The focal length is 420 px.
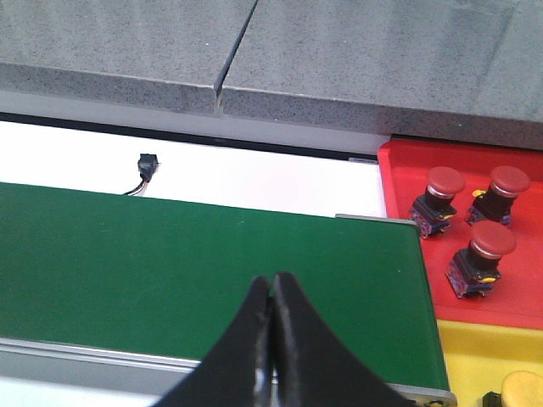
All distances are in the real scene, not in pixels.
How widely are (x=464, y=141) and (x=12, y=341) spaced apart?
50.2 centimetres

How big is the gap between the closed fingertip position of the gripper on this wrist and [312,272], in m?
0.233

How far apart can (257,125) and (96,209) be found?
23.9 cm

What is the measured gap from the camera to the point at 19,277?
0.328 meters

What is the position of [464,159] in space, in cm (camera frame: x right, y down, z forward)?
(24.8, -4.3, 53.4)

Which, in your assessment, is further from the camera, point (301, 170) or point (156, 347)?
point (301, 170)

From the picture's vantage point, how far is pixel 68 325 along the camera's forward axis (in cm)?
30.2

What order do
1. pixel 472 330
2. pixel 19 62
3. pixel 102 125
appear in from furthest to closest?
pixel 102 125
pixel 19 62
pixel 472 330

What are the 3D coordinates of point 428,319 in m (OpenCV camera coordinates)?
(0.122, 0.096, 0.322)

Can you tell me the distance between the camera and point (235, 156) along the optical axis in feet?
1.825

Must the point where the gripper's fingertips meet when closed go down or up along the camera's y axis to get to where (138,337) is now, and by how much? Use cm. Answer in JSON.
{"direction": "down", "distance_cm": 7.0}

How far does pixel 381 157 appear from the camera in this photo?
52.6cm

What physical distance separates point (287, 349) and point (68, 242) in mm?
324

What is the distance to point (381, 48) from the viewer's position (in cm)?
59.5

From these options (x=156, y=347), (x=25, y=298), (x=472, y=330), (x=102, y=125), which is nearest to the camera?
(x=156, y=347)

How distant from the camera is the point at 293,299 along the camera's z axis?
0.314ft

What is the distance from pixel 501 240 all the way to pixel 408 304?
0.112m

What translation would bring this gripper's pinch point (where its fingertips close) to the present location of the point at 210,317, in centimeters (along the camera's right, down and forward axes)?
(-4.6, 6.0, 19.5)

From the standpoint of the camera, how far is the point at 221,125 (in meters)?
0.553

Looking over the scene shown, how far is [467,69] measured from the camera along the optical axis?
563mm

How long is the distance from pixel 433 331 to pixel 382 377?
0.193 feet

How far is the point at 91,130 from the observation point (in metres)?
0.582

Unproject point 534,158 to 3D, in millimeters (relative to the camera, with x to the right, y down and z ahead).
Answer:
(328, -43, 521)

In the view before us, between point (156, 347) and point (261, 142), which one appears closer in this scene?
point (156, 347)

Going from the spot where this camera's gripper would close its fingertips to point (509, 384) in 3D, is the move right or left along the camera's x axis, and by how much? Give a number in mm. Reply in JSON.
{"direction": "right", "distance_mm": 157}

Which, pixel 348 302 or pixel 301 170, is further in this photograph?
pixel 301 170

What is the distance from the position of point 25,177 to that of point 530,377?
1.772 feet
